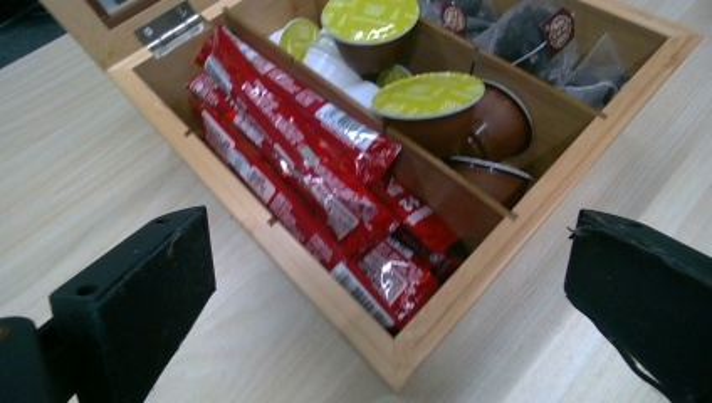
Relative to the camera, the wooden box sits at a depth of 18 centimetres.
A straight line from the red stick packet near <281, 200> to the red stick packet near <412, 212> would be 6 centimetres long.
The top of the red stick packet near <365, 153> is 9 centimetres above the table.
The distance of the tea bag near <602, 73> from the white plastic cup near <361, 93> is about 14 centimetres.
